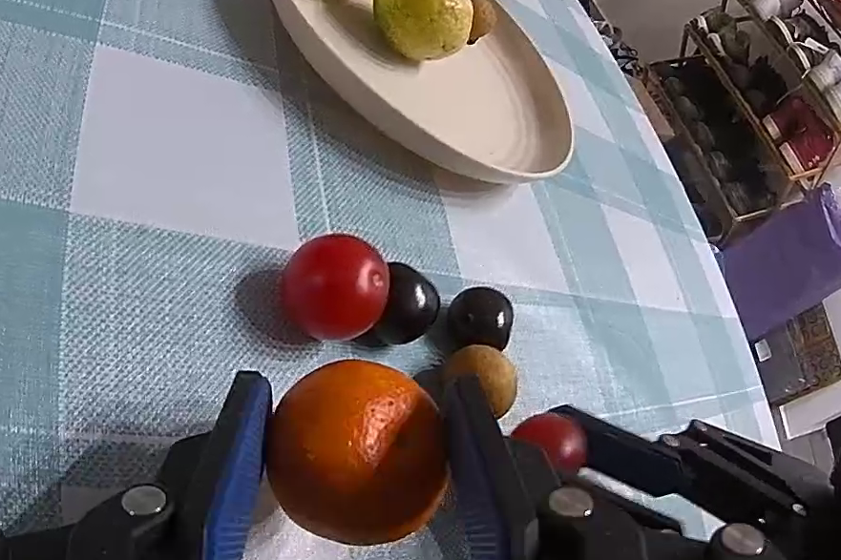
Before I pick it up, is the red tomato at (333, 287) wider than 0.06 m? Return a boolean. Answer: false
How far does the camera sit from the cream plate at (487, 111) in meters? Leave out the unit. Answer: 0.360
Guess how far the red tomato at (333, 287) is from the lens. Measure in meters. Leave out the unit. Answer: 0.182
